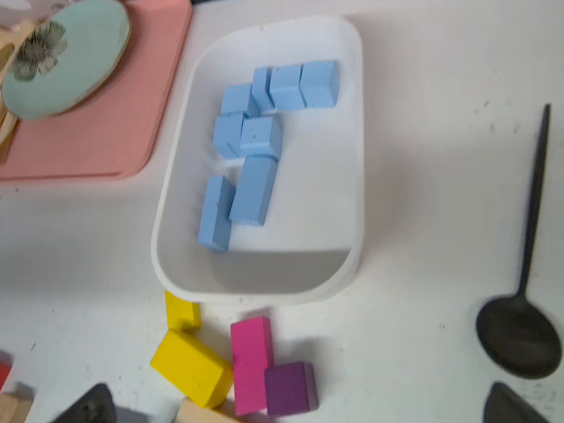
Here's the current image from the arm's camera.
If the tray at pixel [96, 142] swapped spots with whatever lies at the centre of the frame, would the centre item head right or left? left
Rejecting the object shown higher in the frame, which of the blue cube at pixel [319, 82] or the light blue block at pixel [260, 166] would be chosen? the light blue block
